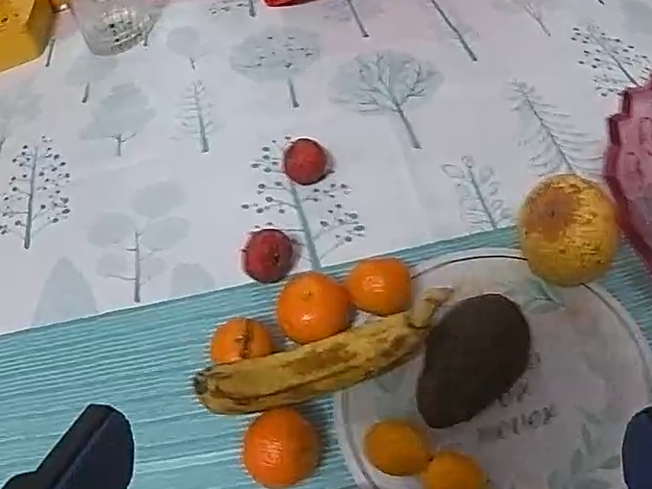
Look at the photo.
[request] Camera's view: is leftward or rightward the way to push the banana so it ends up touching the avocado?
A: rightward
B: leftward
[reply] A
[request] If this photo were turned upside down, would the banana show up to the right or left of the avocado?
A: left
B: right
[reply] B
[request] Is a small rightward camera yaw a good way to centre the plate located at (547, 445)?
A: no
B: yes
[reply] B
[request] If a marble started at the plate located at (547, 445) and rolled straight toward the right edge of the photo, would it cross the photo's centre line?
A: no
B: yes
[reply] A
